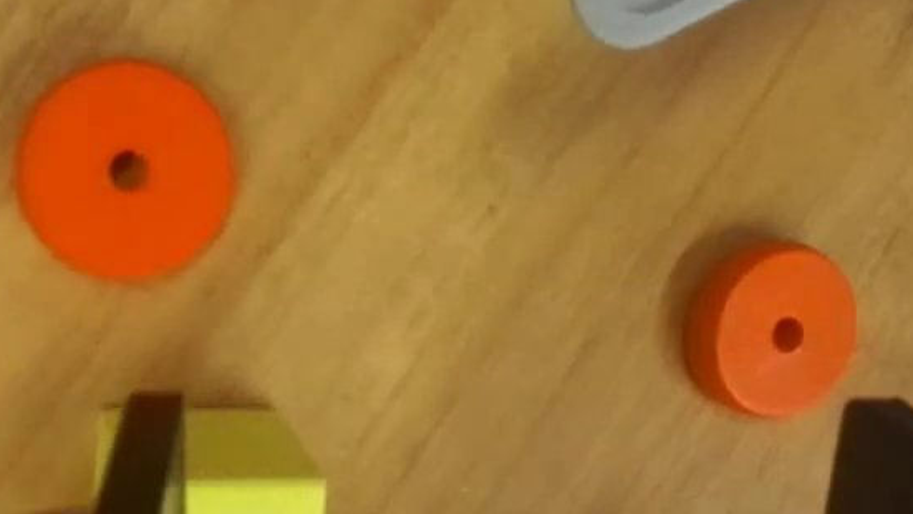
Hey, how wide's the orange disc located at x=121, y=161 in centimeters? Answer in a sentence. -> A gripper closing on the orange disc located at x=121, y=161 needs an opening of about 3.6 centimetres.
